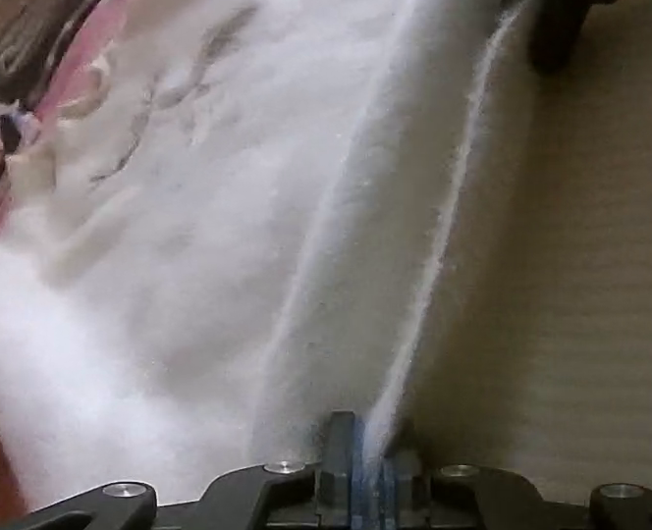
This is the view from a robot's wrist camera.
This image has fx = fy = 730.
Which object has the greater depth, the surface at (x=89, y=511) or the surface at (x=572, y=280)?
a. the surface at (x=89, y=511)
b. the surface at (x=572, y=280)
=> b
Distance of the surface at (x=631, y=449) from the lens?
a. 12.8 cm
b. 9.0 cm
=> a
So how far away from us is the surface at (x=577, y=473) in this picture?
a. 13.4 cm
b. 24.3 cm
=> a
For this image, determine the depth of the surface at (x=563, y=430).
a. 9.1 cm
b. 14.0 cm
=> b
Find the depth of the surface at (x=13, y=129).
a. 13.0 cm
b. 86.7 cm
c. 24.5 cm
d. 46.0 cm
=> b
How far from the surface at (x=89, y=511) is the surface at (x=92, y=112)?
a. 21.8 cm
b. 54.4 cm
c. 34.4 cm
=> b
Estimate the distance between the camera and the surface at (x=92, y=112).
a. 81.0 cm
b. 57.9 cm
=> b
